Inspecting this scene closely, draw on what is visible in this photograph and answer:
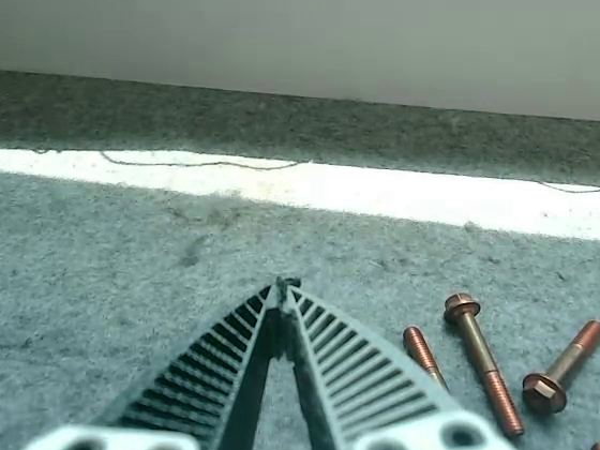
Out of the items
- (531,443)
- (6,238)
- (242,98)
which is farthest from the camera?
(242,98)

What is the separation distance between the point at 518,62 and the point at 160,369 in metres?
0.442

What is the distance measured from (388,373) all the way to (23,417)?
0.202 m

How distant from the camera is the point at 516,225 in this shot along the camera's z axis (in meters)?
0.342

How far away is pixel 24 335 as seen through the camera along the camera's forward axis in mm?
252

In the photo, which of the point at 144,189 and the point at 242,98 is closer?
the point at 144,189

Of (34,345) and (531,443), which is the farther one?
(34,345)

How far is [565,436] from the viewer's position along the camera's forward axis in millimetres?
229

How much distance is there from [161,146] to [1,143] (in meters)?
0.121

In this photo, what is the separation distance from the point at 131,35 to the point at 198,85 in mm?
72

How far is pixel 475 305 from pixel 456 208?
10.6 cm

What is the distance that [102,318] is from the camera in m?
0.262

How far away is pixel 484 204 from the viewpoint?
1.173 ft

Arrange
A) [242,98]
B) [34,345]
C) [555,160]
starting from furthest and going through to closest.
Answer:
1. [242,98]
2. [555,160]
3. [34,345]

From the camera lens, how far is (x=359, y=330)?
4.01 inches

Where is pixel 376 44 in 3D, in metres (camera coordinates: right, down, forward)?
(0.069, -0.162, 0.431)

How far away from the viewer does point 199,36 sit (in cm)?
43.7

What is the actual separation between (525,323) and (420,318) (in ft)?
0.200

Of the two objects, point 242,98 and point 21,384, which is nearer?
point 21,384

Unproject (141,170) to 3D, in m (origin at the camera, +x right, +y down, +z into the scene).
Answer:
(-0.118, -0.040, 0.363)

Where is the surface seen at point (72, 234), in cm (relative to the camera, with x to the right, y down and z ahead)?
(-14.4, 0.6, 31.0)

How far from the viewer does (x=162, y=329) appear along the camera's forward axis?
0.853 feet

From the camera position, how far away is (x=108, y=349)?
249 mm
